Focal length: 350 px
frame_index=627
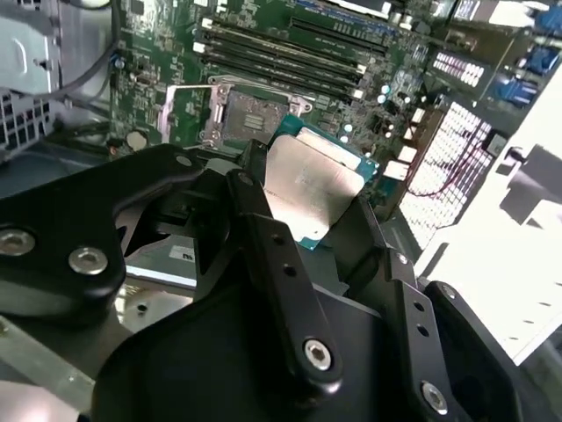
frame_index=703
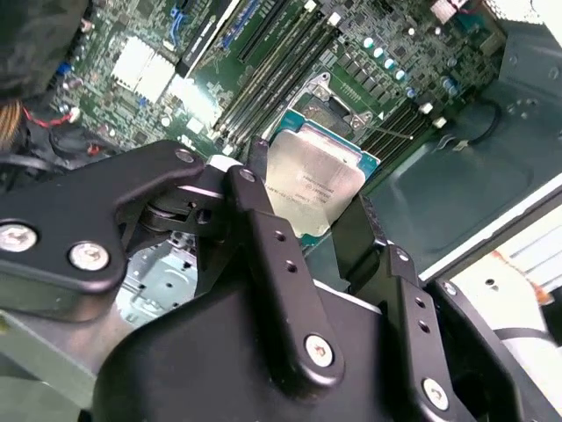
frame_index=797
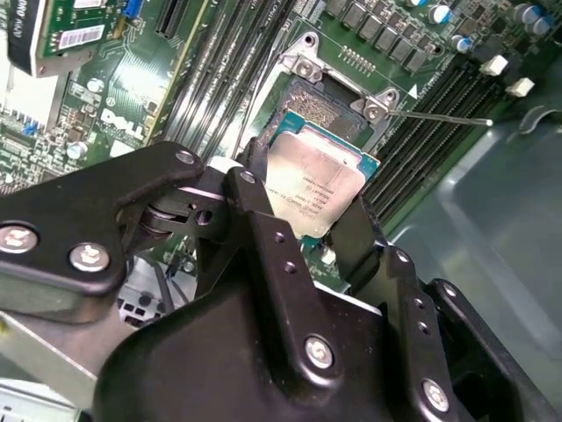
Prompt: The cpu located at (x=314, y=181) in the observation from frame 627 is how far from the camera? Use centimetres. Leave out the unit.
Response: 15.1

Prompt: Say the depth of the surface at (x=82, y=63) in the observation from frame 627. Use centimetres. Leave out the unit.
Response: 33.9

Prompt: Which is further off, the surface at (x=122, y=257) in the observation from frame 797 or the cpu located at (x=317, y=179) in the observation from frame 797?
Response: cpu located at (x=317, y=179) in the observation from frame 797

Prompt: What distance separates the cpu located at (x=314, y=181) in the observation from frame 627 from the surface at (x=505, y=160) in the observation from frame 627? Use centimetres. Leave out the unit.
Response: 13.6

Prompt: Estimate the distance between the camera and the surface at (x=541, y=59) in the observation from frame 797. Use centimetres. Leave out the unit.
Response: 18.8

